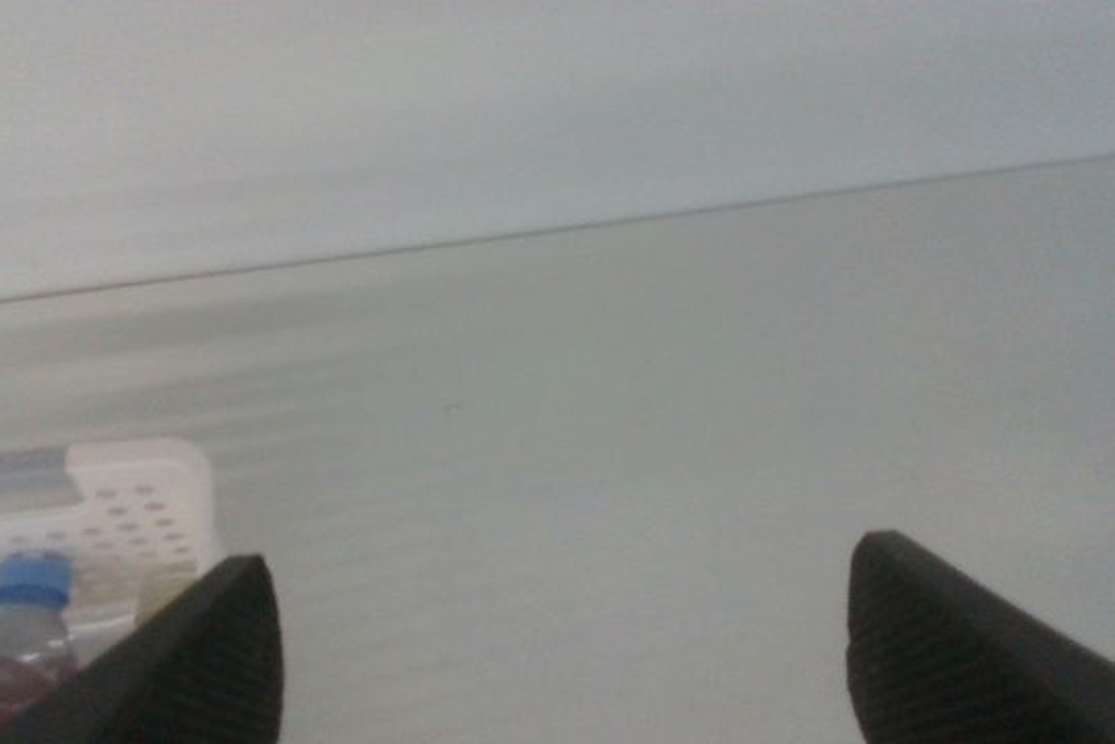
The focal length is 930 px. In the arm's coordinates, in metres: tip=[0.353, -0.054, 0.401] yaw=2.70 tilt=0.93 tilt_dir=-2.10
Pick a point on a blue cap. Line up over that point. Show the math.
Blue cap: pixel (19, 569)
Spot straight below the gripper: below the image
Gap right in the image ≈ -0.210 m
Gap up in the image ≈ 0.116 m
Image right, in the arm's axes = (cos(yaw), sin(yaw)) = (cos(2.70), sin(2.70)) = (-0.904, 0.427)
Image up, in the arm's axes = (-sin(yaw), cos(yaw)) = (-0.427, -0.904)
Move = gap right × image right + gap up × image up = -0.210 × (-0.904, 0.427) + 0.116 × (-0.427, -0.904) = (0.140, -0.195) m
New position = tip + move = (0.353, -0.054) + (0.140, -0.195) = (0.493, -0.249) m
Distance to move = √(0.140² + (-0.195)²) = 0.240 m
Already lined up (within 0.02 m)? 0.240 ≥ 0.02, so no
